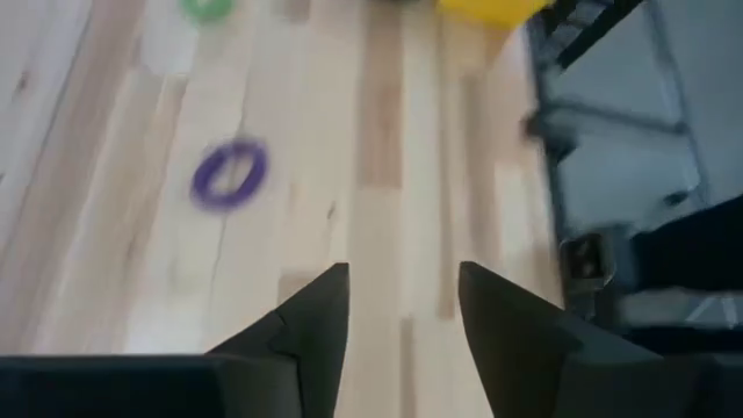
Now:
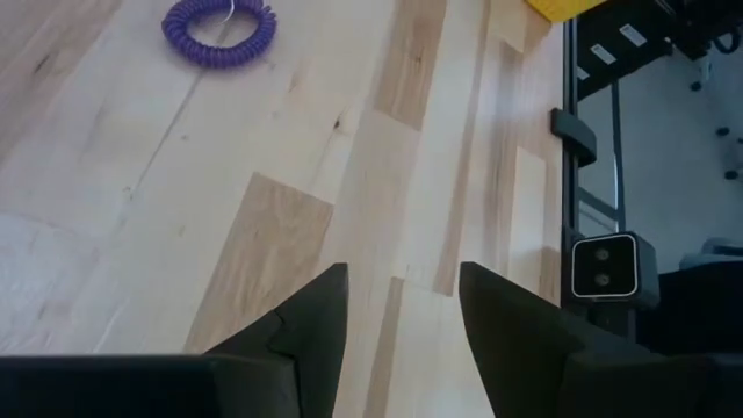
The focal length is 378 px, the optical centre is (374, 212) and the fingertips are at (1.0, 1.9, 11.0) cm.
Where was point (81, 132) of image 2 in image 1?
[165, 286]
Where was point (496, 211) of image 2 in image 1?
[483, 232]
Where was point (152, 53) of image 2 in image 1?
[191, 211]
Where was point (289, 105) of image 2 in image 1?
[292, 211]
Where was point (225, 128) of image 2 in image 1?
[253, 246]
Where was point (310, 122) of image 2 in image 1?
[310, 218]
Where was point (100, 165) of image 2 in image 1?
[181, 303]
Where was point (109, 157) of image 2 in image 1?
[185, 296]
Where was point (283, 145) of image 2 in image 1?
[296, 243]
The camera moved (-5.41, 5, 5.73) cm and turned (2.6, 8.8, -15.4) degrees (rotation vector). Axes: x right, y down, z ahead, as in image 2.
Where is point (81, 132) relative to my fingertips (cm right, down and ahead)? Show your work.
Match in image 1: (165, 286)
Lens distortion: small
Corrected for the turn = (165, 286) rotated by (-2.6, -8.8, 15.4) degrees = (63, 239)
Shift in y = 239 - 132 = 107 px
Pixels from centre = 239 - 212 = 27 px
Depth = (focal length · move down - pixels from centre · move ahead) / shift = (378 · 5 - 27 · 5.73) / 107 = (1890 - 154.71) / 107 = 1735.29 / 107 = 16.2 cm
Right of the camera ≈ -12.7 cm
Down from the camera ≈ -3.5 cm
Offset = (right, down, depth) - fingertips = (-12.7, -3.5, 16.2) - (1.0, 1.9, 11.0) = (-13.7, -5.4, 5.2) cm
Between the fingers? no
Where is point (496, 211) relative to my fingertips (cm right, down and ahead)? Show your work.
Match in image 1: (483, 232)
Lens distortion: small
Corrected for the turn = (483, 232) rotated by (-2.6, -8.8, 15.4) degrees = (412, 268)
Shift in x = 412 - 496 = -84 px
Pixels from centre = 412 - 374 = 38 px
Depth = (focal length · move right - pixels from centre · move ahead) / shift = (378 · (-5.41) - 38 · 5.73) / (-84) = (-2044.98 - 217.74) / (-84) = -2262.72 / (-84) = 26.9 cm
Right of the camera = (x - centre x) · depth / focal length = (496 - 374) · 26.9 / 378 = 8.7 cm
Down from the camera = (y - centre y) · depth / focal length = (211 - 212) · 26.9 / 378 = -0.1 cm
Offset = (right, down, depth) - fingertips = (8.7, -0.1, 26.9) - (1.0, 1.9, 11.0) = (7.7, -2.0, 15.9) cm
Between the fingers? no
